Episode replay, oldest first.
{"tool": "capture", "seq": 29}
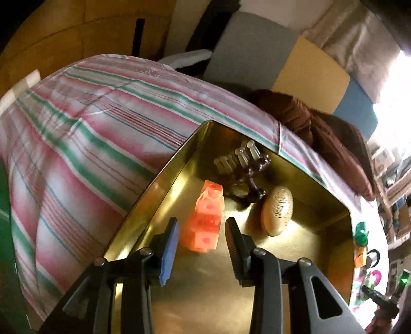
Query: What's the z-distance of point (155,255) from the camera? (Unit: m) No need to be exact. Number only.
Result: 0.08
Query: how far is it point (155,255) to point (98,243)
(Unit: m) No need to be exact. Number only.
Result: 0.09
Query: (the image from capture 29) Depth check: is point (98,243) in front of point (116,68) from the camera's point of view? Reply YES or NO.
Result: YES
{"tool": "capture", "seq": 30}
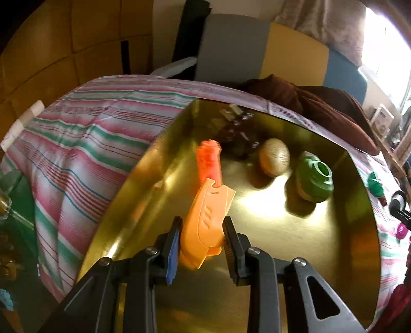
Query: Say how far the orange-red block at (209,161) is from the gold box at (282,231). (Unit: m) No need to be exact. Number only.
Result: 0.11
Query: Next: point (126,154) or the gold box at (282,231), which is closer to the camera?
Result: gold box at (282,231)
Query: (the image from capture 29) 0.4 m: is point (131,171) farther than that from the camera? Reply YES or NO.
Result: NO
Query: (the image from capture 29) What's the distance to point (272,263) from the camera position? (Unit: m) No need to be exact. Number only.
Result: 0.07
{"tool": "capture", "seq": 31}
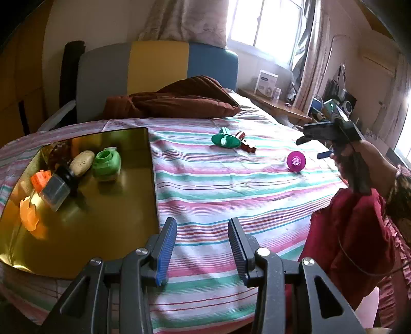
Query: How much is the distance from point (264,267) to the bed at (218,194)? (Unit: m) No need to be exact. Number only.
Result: 0.20
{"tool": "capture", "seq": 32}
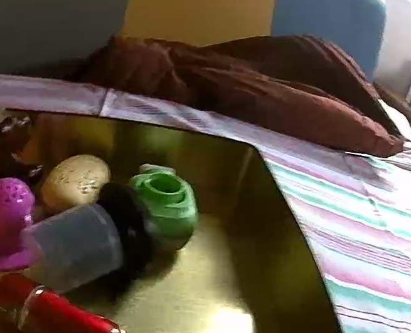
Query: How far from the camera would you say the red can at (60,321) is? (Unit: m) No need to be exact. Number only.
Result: 0.17
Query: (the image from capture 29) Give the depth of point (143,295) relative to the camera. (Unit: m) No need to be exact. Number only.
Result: 0.05
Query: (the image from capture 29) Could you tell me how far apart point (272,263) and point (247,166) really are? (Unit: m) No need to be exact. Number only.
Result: 0.10
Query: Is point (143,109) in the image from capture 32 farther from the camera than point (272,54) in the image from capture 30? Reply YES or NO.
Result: NO
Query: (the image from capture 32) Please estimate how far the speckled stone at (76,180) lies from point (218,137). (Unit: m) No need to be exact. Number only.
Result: 0.13
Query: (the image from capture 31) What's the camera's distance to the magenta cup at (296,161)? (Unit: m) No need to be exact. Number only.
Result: 0.38
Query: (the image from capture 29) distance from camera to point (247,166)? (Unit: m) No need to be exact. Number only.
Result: 0.15
